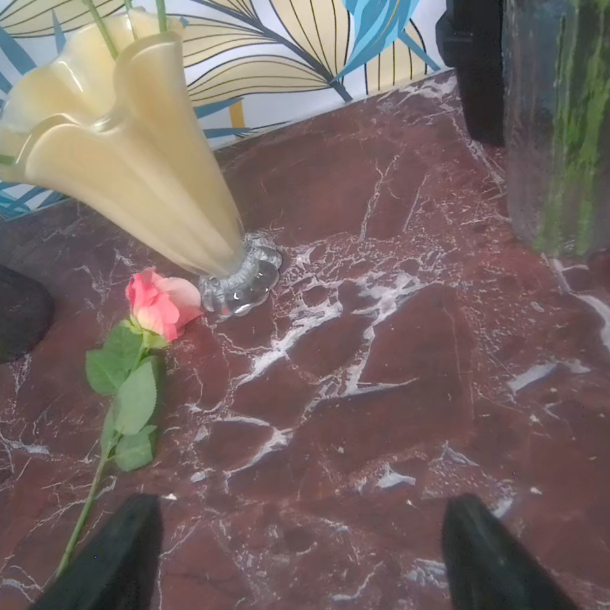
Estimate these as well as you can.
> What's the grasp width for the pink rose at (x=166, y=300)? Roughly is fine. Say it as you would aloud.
three inches
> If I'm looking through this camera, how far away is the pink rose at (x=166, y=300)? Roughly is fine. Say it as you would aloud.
sixteen inches
